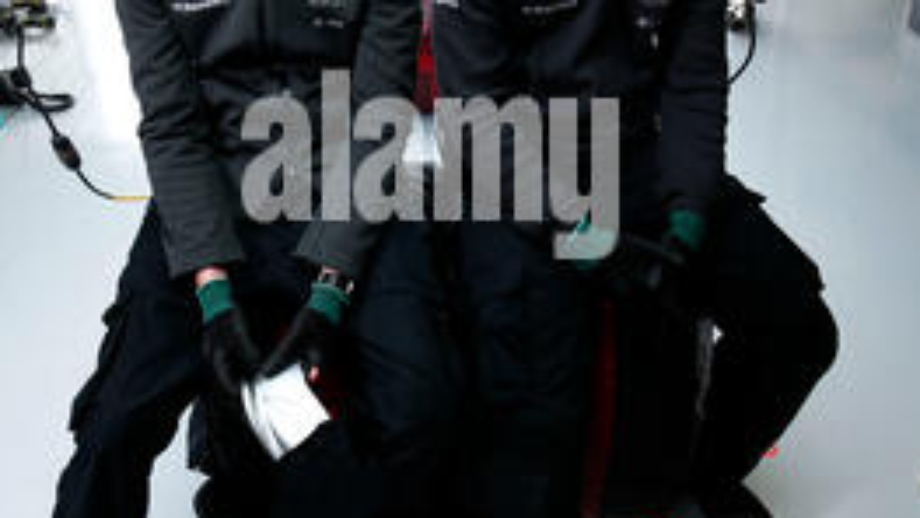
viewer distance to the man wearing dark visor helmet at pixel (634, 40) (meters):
1.30
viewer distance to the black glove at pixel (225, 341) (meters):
1.13
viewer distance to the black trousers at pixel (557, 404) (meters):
1.11
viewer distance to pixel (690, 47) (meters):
1.32
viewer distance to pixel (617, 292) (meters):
1.22
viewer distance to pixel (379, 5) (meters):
1.29
